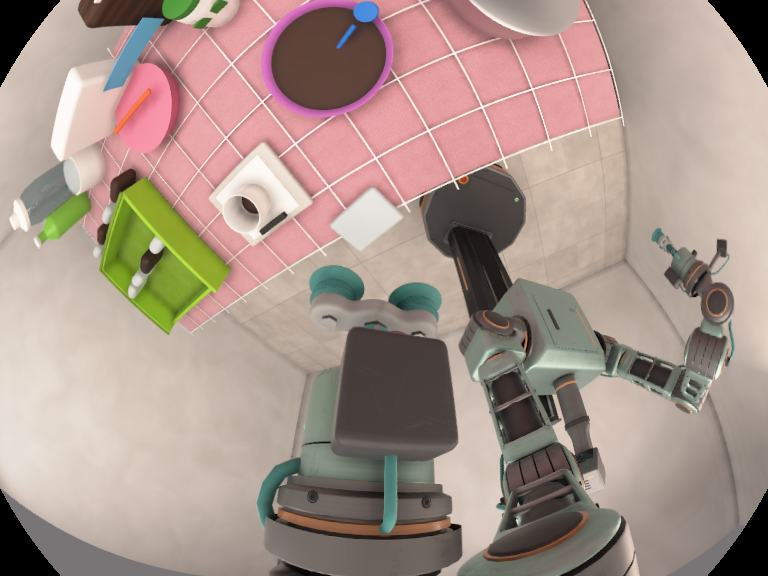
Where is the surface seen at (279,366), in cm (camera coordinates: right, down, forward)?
(-111.8, 84.0, 255.6)

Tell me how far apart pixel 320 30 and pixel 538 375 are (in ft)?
2.99

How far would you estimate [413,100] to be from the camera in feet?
1.65

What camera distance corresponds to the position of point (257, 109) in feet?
1.65

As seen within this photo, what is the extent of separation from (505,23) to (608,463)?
1.98 metres

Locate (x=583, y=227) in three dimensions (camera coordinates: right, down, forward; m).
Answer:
(1.438, -0.436, 1.464)

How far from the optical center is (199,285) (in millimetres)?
917

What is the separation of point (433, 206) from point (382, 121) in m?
0.70

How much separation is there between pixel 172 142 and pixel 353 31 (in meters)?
0.61

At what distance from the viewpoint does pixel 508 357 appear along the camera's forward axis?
416 millimetres

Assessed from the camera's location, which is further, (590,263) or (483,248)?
(590,263)

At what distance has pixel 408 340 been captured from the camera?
0.08m

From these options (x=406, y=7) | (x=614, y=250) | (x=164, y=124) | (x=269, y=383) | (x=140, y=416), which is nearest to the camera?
(x=406, y=7)

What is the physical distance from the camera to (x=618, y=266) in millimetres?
1609

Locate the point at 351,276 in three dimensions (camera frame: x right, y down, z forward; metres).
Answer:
(-0.018, -0.006, 0.142)

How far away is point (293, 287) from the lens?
6.386 feet

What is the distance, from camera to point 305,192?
2.162 feet

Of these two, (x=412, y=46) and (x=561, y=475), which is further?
(x=412, y=46)

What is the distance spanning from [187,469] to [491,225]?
2.64m

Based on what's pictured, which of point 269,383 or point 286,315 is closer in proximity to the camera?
point 286,315

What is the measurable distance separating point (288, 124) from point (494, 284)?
0.88 m

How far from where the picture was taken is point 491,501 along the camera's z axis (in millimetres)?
1142

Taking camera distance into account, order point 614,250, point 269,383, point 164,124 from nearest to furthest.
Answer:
point 164,124 < point 614,250 < point 269,383
